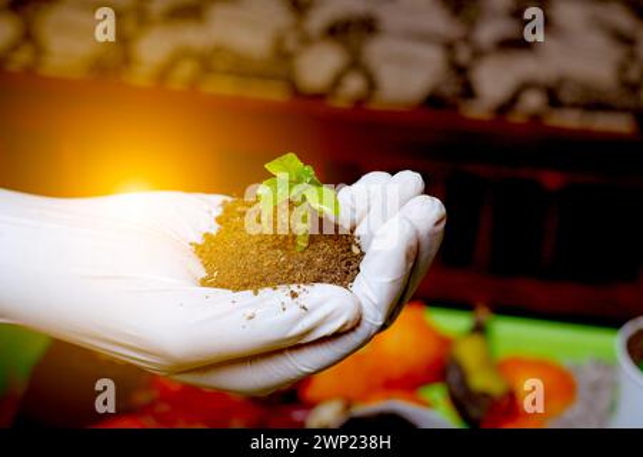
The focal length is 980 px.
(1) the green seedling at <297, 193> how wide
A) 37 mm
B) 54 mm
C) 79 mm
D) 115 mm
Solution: A
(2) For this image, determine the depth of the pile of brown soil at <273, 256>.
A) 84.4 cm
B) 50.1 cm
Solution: B
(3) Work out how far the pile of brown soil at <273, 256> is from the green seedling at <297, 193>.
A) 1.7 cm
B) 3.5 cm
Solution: B
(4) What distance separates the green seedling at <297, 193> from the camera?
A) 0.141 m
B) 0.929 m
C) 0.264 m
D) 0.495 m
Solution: D
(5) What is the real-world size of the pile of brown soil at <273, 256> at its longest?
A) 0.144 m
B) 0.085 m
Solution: B
